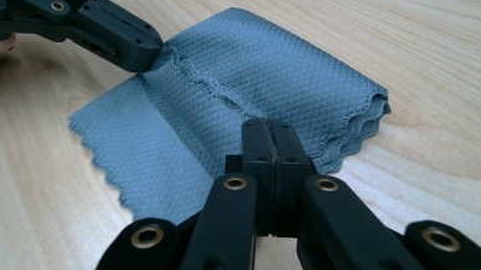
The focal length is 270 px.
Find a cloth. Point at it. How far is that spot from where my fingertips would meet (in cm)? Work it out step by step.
Where the fingertips would meet: at (264, 148), depth ≈ 11.2 cm
Cloth: at (238, 71), depth ≈ 12.9 cm
Forward = object depth - fingertip depth = 12.9 - 11.2 = 1.7 cm
Right of the fingertips ≈ -1.1 cm
Down from the fingertips ≈ -3.5 cm
Straight-line distance = sqrt(forward^2 + right^2 + down^2) = sqrt(1.7^2 + (-1.1)^2 + (-3.5)^2) = 4.0 cm
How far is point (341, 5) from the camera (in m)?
0.188
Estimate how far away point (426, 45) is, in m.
0.160
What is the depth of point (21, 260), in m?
0.121
